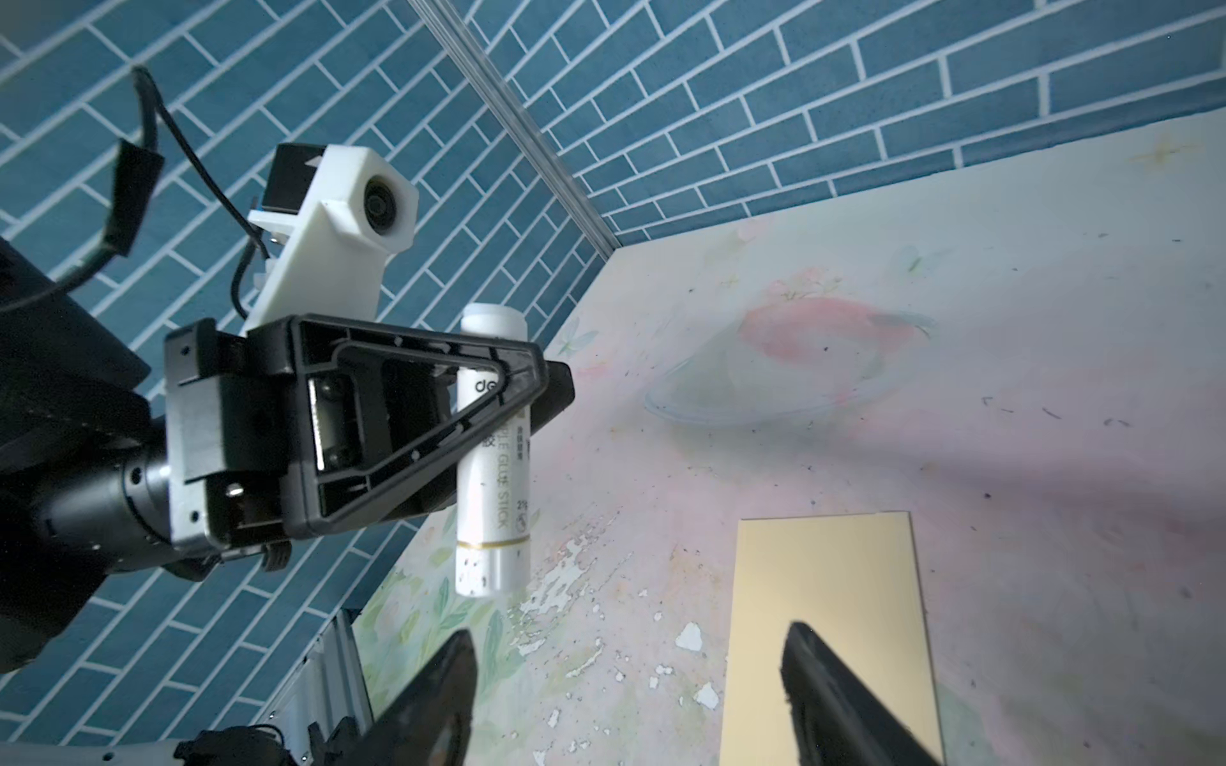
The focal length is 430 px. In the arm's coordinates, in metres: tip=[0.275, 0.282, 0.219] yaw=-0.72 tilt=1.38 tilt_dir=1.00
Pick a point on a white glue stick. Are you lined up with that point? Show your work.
White glue stick: pixel (491, 482)
Where the gripper would land if it went straight down: below the picture
Offset right in the picture: about -0.042 m
Offset up in the picture: about 0.055 m
Picture right, in the arm's axes = (cos(yaw), sin(yaw)) = (cos(-0.72), sin(-0.72)) = (0.752, -0.659)
Picture up, in the arm's axes = (-sin(yaw), cos(yaw)) = (0.659, 0.752)
Move = offset right * picture right + offset up * picture up = -0.042 * (0.752, -0.659) + 0.055 * (0.659, 0.752) = (0.005, 0.069) m
New position = tip + move = (0.275, 0.282) + (0.005, 0.069) = (0.280, 0.351) m
Distance to move = sqrt(0.005^2 + 0.069^2) = 0.069 m
Lined up (within 0.02 m)? 0.069 >= 0.02, so no
